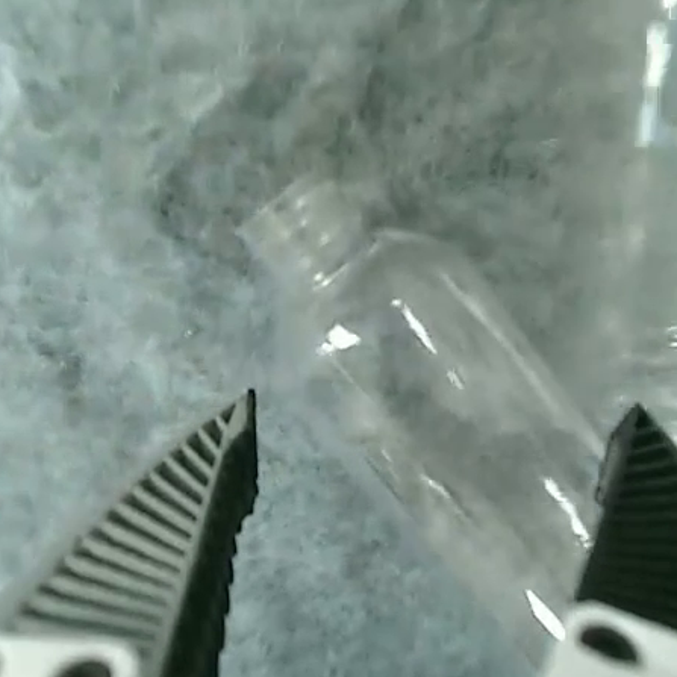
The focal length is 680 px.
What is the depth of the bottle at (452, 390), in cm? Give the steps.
True size ~ 4.5 cm
Edges: (356, 473), (518, 334)
Size in pixels = sqrt((518 - 356)**2 + (473 - 334)**2) = 213 px
Distance from the camera = focal length * true size / size in pixels = 680 * 4.5 / 213 = 14.4 cm
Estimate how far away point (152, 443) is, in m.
0.146
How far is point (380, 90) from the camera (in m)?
0.130
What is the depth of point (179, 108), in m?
0.131
